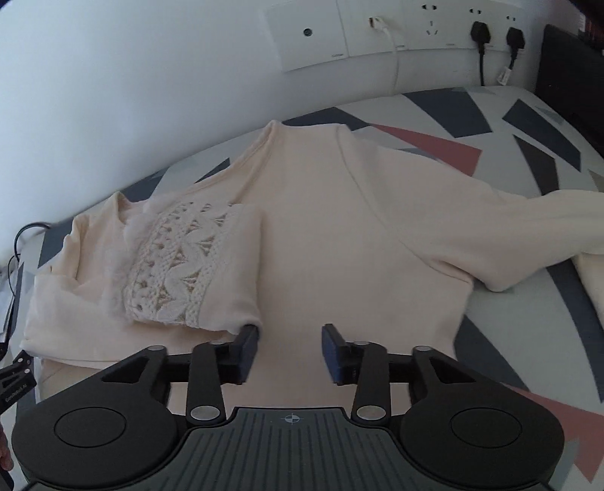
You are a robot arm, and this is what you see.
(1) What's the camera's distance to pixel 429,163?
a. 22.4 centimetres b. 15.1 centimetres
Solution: a
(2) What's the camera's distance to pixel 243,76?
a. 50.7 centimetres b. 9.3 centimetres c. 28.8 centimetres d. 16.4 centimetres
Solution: c
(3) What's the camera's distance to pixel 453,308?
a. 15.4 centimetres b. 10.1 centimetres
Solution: a
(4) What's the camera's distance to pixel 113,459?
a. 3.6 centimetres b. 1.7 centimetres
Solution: a
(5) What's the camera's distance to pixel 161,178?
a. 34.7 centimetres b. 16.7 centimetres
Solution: a
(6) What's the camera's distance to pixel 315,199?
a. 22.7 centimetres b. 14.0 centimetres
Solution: a
